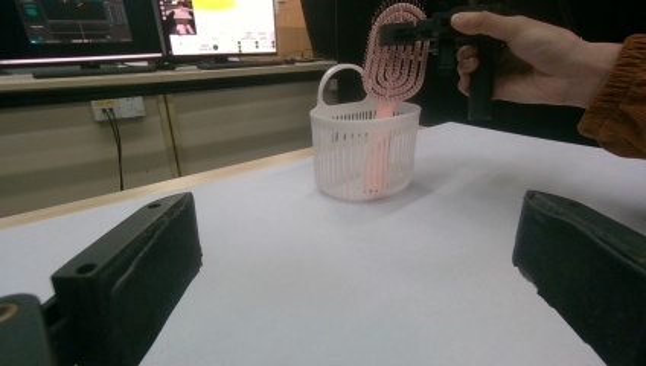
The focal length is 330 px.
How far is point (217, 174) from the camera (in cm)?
50.9
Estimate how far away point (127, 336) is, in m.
0.06
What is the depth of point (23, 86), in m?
1.06
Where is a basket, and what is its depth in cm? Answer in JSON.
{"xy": [364, 145], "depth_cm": 33.9}
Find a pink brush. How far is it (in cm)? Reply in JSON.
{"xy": [395, 63], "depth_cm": 36.0}
